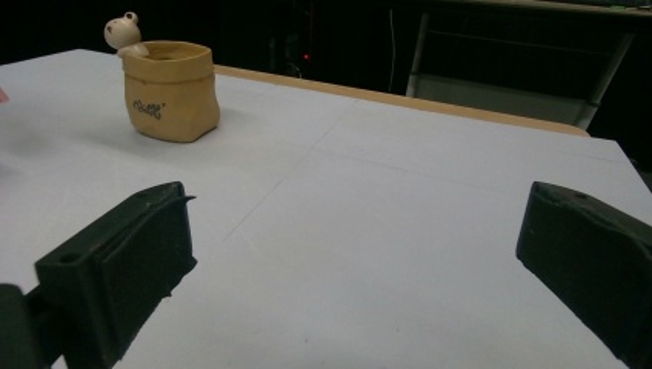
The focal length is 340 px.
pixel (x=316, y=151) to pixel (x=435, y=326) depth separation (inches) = 5.7
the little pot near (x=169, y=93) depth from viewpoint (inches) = 11.2
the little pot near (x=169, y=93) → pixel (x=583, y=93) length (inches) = 65.2
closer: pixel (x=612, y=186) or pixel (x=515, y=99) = pixel (x=612, y=186)
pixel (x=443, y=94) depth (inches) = 64.1
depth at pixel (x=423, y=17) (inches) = 57.7
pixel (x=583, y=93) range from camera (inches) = 54.3
